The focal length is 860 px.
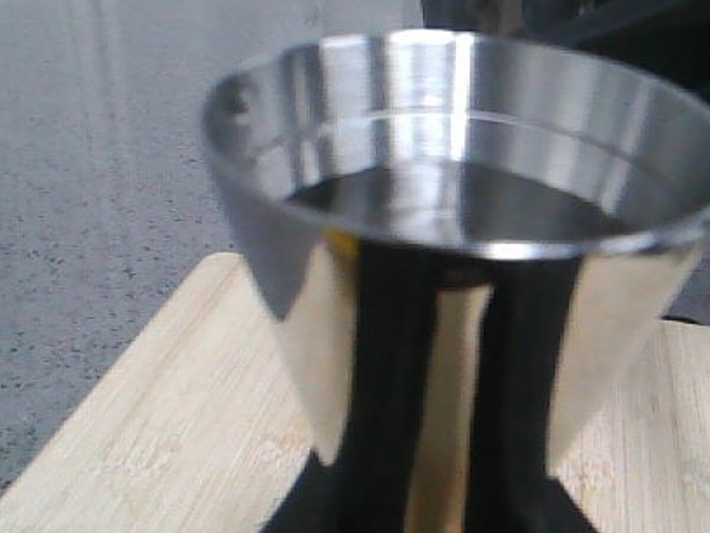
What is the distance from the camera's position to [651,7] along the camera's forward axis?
0.556 feet

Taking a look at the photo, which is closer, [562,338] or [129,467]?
[562,338]

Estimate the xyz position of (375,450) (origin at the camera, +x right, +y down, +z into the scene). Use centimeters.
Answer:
(0.2, 1.6, 7.5)

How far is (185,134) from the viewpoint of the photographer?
49.2 cm

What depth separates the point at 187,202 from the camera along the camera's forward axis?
42.0cm

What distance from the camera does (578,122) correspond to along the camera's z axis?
0.281 feet

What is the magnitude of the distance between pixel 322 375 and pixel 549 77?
3.9cm

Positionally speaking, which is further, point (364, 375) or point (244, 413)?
point (244, 413)

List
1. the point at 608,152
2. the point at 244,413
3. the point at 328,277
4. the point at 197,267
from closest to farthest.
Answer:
the point at 328,277, the point at 608,152, the point at 244,413, the point at 197,267

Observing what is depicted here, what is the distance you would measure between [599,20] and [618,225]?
10.7cm

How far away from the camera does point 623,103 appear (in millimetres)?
82

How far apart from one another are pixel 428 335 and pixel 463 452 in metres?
0.017

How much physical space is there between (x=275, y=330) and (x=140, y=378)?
0.207 metres

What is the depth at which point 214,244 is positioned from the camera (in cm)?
38.6

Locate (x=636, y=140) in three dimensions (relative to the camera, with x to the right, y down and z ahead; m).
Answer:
(0.027, -0.012, 0.081)

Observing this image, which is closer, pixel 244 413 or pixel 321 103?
pixel 321 103

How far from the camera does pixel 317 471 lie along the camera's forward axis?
9.5cm

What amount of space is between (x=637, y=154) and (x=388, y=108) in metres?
0.027

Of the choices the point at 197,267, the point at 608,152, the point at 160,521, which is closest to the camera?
the point at 608,152

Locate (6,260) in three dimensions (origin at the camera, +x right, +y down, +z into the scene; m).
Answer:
(-0.142, -0.003, 0.368)

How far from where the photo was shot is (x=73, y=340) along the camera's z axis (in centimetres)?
32.1

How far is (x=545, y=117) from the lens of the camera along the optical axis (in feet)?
0.287

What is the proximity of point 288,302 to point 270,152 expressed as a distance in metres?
0.022
